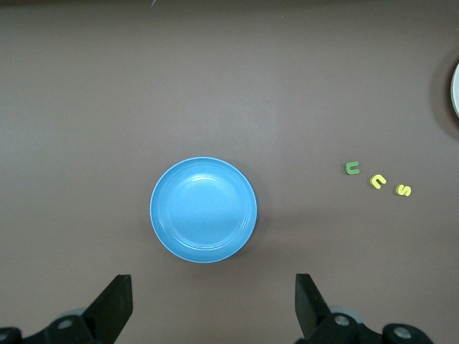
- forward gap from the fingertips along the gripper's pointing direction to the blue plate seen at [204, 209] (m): 0.363
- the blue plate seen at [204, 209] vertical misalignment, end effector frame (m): 0.035 down
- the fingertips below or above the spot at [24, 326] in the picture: above
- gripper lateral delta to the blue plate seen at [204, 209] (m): 0.043 to the left
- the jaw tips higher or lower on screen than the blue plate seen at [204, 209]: lower
